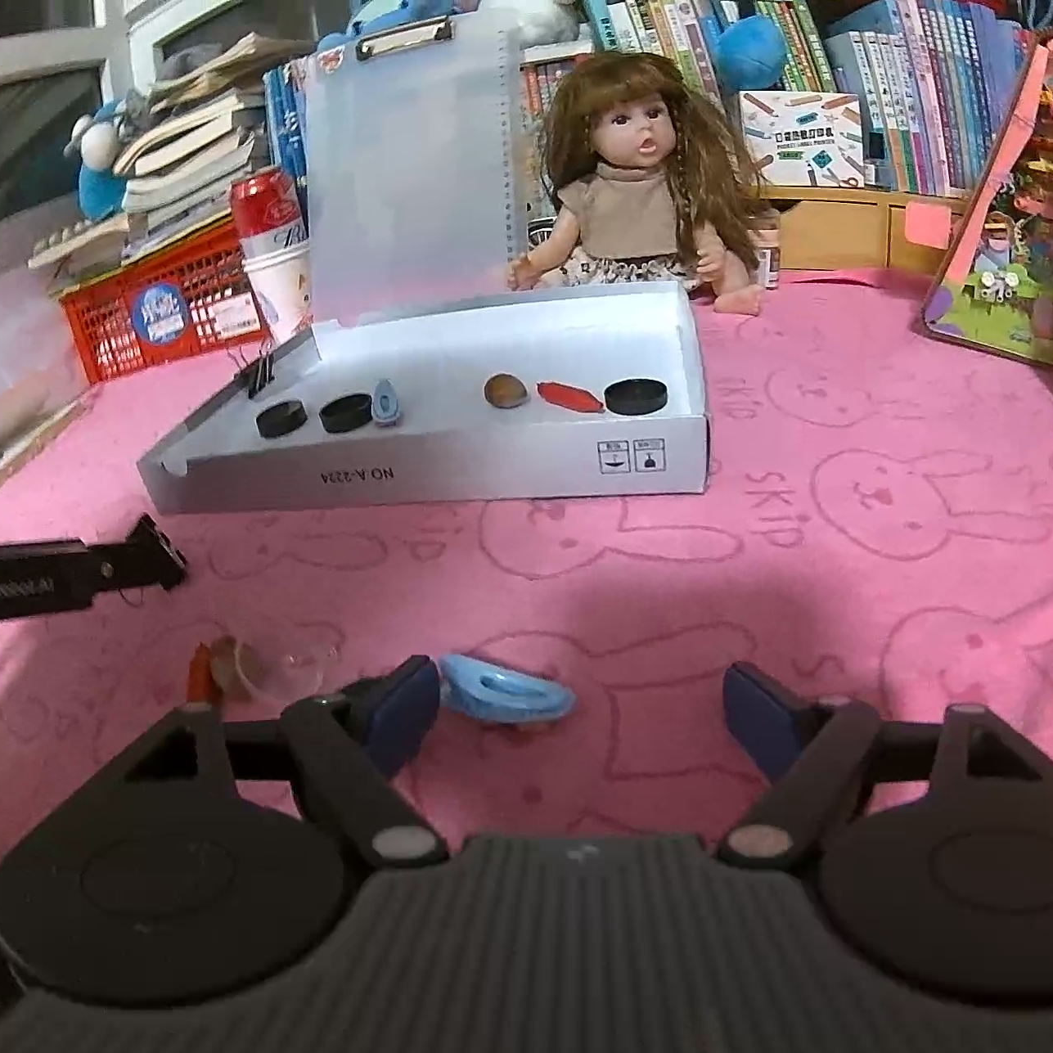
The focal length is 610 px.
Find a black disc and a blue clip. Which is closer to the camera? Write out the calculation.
Black disc: at (353, 411), depth: about 33.4 cm
Blue clip: at (489, 692), depth: about 15.9 cm
Comparison: 15.9 < 33.4
Closer to the camera: blue clip
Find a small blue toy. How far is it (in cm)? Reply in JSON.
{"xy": [753, 46], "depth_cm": 41.5}
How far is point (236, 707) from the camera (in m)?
0.176
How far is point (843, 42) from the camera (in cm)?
41.9
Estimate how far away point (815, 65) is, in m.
0.460
